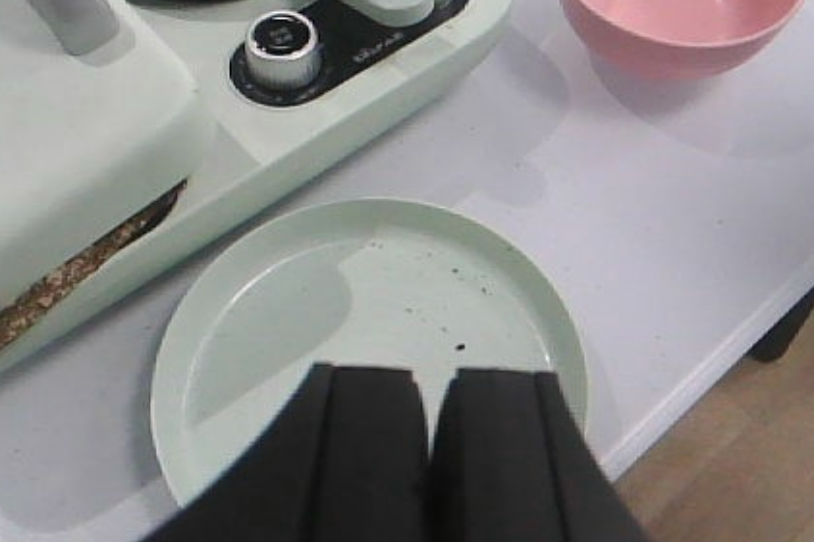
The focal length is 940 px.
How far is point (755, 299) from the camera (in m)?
0.459
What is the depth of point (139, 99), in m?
0.362
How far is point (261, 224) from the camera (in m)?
0.464
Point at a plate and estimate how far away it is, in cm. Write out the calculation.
Pixel: (406, 284)
Edges: (154, 374), (555, 294)
Size in the image = sqrt((555 - 154)^2 + (374 - 294)^2) = 409 px
Real size ≈ 18.0 cm
Distance from the camera = focal length * real size / size in the image = 940 * 18.0 / 409 = 41.4 cm
